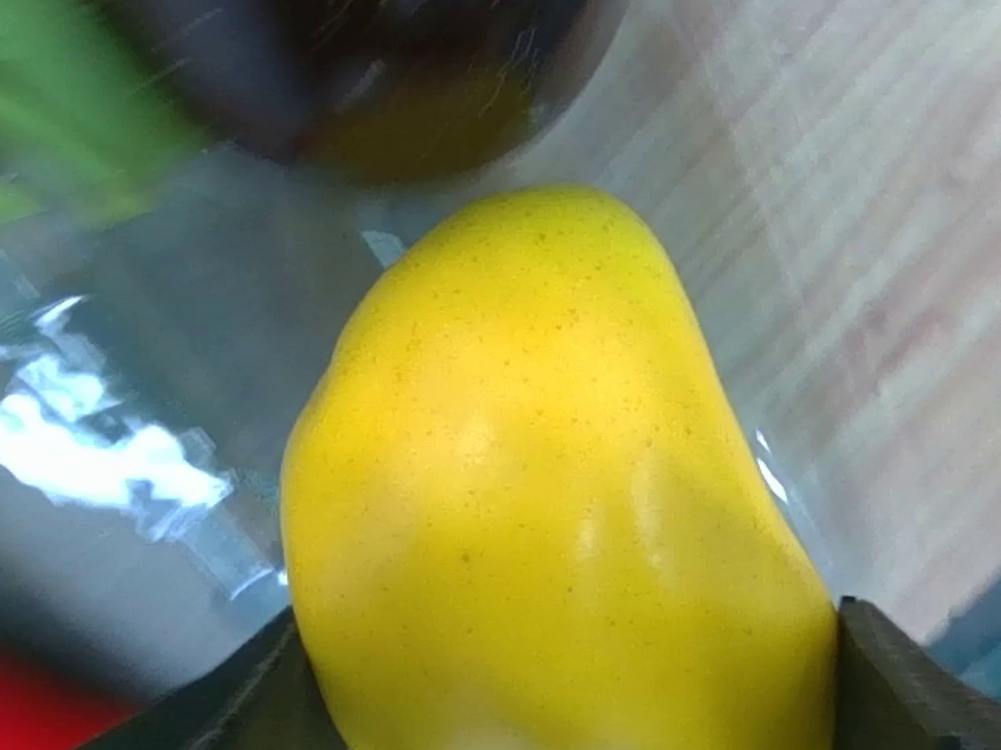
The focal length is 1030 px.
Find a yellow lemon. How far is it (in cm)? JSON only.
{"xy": [563, 585], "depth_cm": 10.7}
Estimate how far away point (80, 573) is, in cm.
17.7
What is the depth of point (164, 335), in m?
0.158
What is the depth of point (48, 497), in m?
0.168
